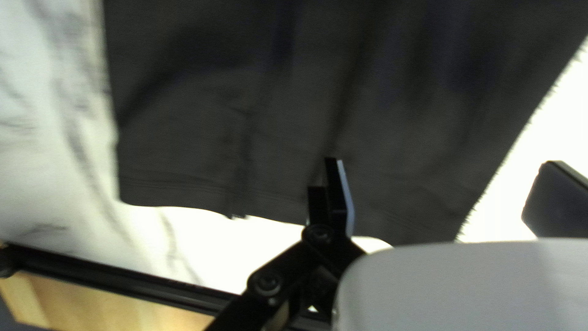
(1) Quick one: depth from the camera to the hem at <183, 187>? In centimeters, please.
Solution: About 23.0 centimeters.
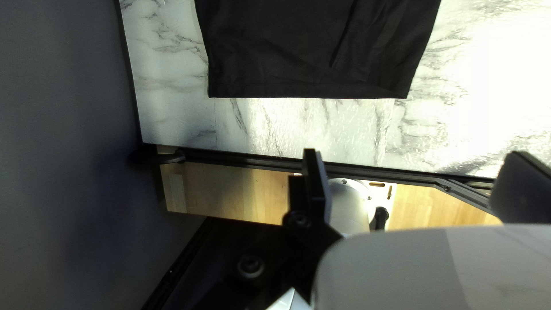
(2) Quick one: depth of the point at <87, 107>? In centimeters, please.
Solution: About 50.1 centimeters.
